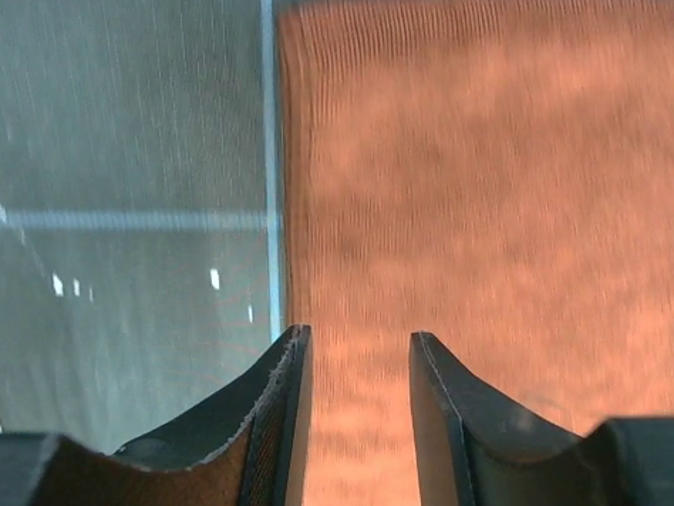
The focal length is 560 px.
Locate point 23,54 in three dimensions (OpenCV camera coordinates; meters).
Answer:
(-0.085, -0.054, 0.158)

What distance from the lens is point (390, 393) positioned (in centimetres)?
20.4

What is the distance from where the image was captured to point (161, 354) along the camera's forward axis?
0.649 feet

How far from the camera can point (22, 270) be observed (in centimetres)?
18.3

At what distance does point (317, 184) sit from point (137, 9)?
2.65 inches

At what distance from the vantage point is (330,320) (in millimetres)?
192

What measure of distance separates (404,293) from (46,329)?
0.12 meters

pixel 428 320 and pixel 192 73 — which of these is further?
pixel 428 320

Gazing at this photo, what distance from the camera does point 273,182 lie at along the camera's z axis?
6.86 inches

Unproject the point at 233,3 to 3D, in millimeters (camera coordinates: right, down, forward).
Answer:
(-27, -67, 154)

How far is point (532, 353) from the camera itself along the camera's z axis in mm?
197

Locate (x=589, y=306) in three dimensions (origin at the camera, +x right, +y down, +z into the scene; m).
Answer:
(0.089, 0.019, 0.190)

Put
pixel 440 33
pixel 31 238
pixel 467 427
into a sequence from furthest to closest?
pixel 31 238 → pixel 440 33 → pixel 467 427

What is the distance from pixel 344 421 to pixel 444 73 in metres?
0.13

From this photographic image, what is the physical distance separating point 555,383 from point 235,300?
4.76 inches

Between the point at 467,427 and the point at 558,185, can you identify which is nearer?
the point at 467,427

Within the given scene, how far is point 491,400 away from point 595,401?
0.14 meters

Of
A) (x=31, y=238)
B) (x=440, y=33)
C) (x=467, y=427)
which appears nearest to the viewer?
(x=467, y=427)

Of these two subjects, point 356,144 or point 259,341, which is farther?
point 259,341

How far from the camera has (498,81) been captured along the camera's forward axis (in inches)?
6.39

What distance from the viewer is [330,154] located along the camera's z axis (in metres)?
0.17

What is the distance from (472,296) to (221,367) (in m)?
0.09

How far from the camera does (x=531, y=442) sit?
7.1 cm
